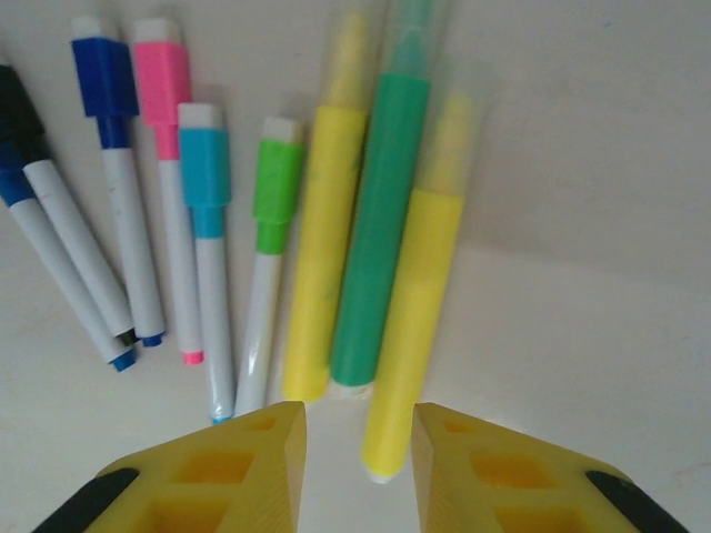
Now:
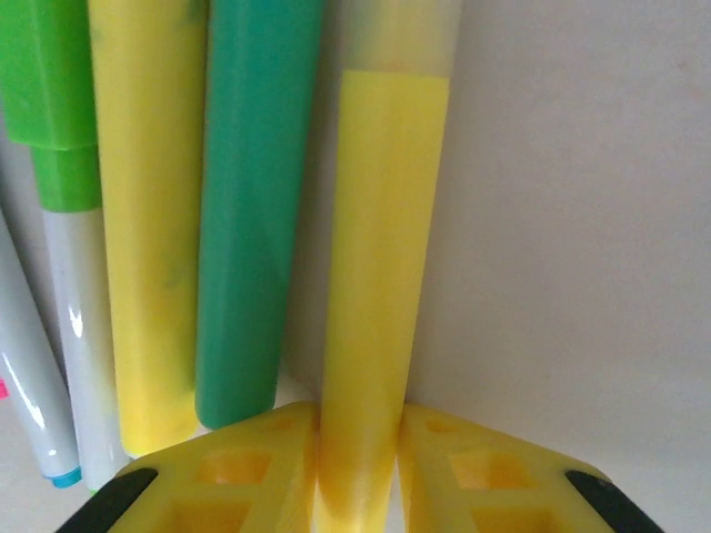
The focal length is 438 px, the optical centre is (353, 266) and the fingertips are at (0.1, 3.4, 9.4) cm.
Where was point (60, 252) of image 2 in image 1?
[259, 275]
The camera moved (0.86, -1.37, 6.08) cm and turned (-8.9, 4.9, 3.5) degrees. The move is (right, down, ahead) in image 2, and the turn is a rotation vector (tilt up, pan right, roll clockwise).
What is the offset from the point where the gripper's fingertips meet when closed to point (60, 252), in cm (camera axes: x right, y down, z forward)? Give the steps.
Same point in image 1: (259, 275)
Lens distortion: small
Without the rotation = (259, 275) rotated by (8.9, -4.9, -3.5) degrees = (217, 213)
Shift in x = 217 - 60 = 157 px
Pixels from centre = 217 - 353 = -136 px
Depth = (focal length * move right - pixels from centre * move ahead) / shift = (438 * 0.86 - (-136) * 6.08) / 157 = (376.68 - (-826.88)) / 157 = 1203.56 / 157 = 7.7 cm
Right of the camera = (x - centre x) * depth / focal length = (60 - 353) * 7.7 / 438 = -5.2 cm
Down from the camera = (y - centre y) * depth / focal length = (252 - 266) * 7.7 / 438 = -0.2 cm
From the fingertips = (right, down, depth) - fingertips = (-5.2, -0.2, 7.7) - (0.1, 3.4, 9.4) = (-5.3, -3.6, -1.7) cm
Would the fingertips close on that exact spot? no
